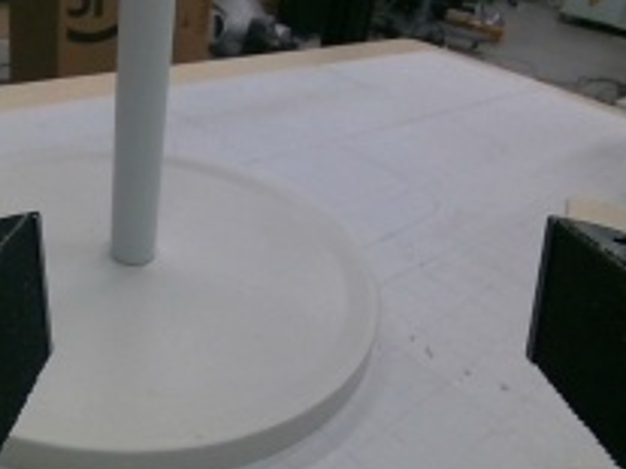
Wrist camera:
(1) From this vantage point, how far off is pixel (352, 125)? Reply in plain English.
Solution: It's roughly 497 millimetres from the lens.
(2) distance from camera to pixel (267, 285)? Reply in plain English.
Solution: It's 274 millimetres away.
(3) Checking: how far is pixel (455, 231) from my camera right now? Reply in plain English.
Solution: Estimated at 377 millimetres.
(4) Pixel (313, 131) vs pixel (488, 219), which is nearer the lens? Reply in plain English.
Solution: The nearer one is pixel (488, 219).
